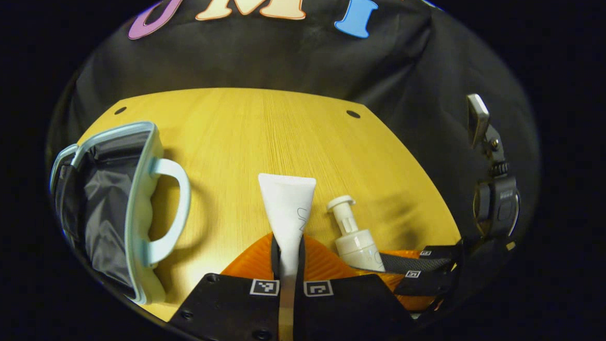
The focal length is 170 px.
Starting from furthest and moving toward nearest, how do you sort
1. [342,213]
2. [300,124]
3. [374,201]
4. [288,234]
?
[300,124] → [374,201] → [342,213] → [288,234]

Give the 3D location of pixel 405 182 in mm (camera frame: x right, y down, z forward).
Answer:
(229, 32, 319)

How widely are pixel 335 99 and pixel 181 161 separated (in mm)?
580

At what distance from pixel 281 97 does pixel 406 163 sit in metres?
0.429

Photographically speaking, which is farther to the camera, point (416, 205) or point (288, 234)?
point (416, 205)

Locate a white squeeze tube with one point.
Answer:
[289,206]

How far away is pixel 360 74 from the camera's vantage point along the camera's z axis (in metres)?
0.526

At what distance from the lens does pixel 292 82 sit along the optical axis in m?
0.511

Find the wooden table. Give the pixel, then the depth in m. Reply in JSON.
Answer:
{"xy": [272, 128], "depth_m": 0.341}

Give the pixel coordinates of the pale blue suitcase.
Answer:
[140,222]

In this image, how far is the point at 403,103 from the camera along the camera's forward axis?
0.682 metres

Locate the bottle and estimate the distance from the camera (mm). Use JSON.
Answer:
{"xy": [354, 237], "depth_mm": 159}

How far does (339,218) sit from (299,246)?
0.082 meters

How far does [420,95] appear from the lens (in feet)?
1.911

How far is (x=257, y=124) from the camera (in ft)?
1.115

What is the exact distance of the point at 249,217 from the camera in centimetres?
19.2

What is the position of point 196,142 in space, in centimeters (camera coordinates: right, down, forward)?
(-19.4, -5.8, 25.7)

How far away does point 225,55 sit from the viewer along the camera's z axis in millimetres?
356

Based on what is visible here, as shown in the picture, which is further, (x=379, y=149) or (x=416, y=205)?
(x=379, y=149)

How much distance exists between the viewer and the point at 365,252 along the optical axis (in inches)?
5.61

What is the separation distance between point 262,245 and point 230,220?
88 mm
